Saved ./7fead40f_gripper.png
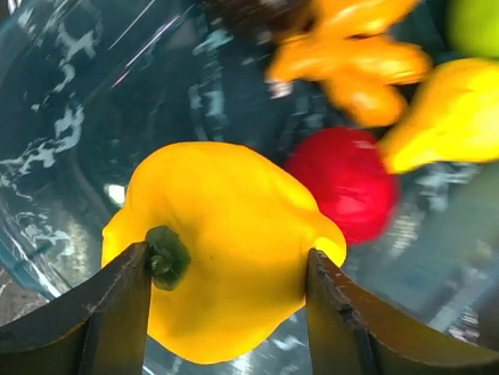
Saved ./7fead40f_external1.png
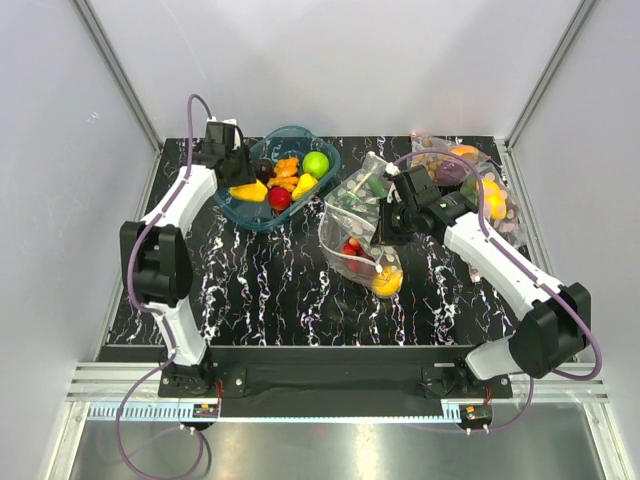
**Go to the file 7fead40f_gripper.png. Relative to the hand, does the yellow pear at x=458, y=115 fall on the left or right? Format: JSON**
{"estimate": "right"}

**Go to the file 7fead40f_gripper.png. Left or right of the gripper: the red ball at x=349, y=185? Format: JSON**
{"estimate": "right"}

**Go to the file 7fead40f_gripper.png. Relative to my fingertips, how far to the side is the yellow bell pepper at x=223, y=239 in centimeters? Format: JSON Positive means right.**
{"right_cm": -0.2}

